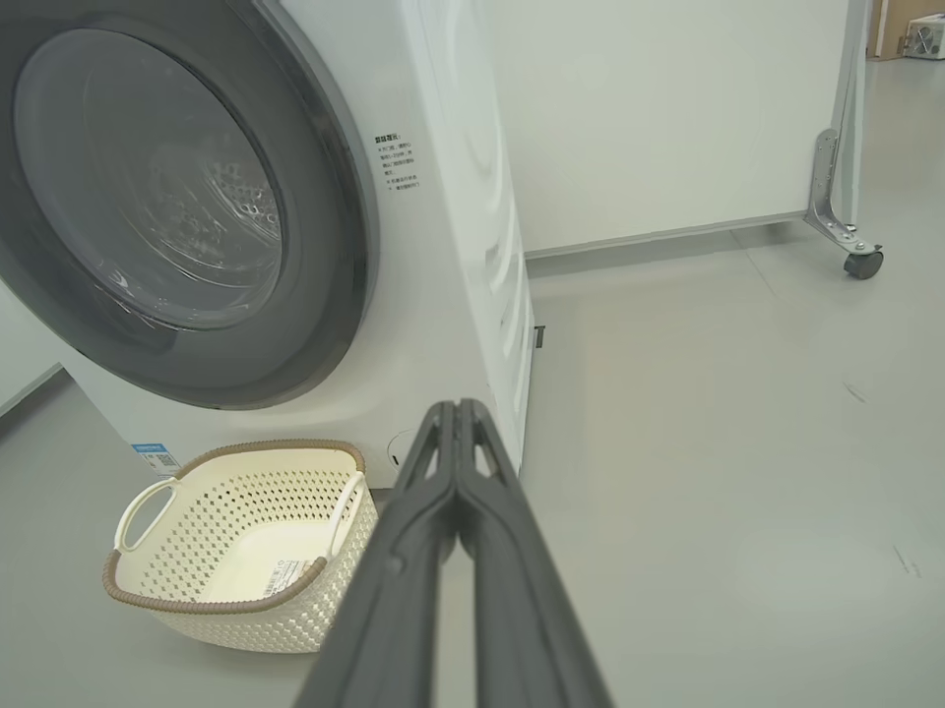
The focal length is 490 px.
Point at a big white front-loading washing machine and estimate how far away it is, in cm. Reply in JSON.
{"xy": [219, 160], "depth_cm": 48.0}
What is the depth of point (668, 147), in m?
0.999
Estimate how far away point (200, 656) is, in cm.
57.9
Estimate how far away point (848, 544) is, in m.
0.511
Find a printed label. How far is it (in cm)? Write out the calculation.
Position in the image: (394, 148)
Endpoints: (390, 133), (403, 189)
Apparent size = √((403 − 390)² + (189 − 133)²) = 57 px
Actual size ≈ 4.7 cm
Distance from the camera = focal length × actual size / apparent size = 490 × 4.7 / 57 = 40.4 cm
